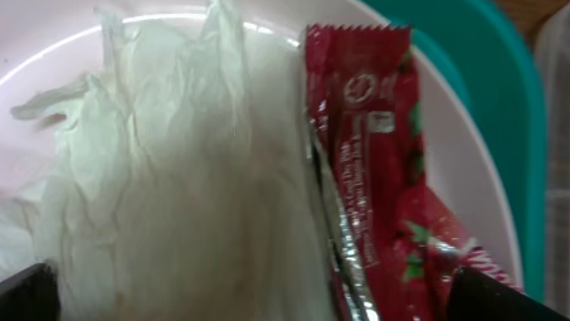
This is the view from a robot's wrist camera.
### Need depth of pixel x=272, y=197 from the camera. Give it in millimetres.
115

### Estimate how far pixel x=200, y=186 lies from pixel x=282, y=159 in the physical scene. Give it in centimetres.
2.5

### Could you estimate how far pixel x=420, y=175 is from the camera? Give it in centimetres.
10.0

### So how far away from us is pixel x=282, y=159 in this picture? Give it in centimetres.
11.6

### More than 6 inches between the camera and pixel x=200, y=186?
Nope.

